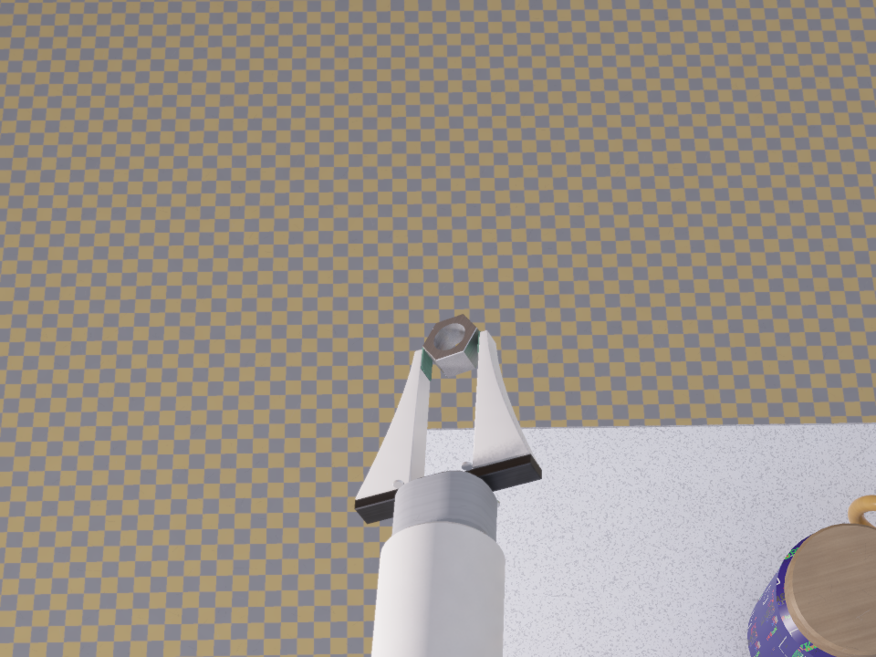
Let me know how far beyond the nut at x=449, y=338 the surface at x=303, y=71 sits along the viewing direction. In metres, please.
1.29 m
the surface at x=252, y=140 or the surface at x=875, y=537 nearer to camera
The surface at x=875, y=537
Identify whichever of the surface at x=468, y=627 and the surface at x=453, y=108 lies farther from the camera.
The surface at x=453, y=108
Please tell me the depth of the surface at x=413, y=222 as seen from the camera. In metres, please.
2.04 m
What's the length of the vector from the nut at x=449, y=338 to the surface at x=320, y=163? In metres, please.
1.25 m
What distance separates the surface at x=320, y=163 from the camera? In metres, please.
2.07 m
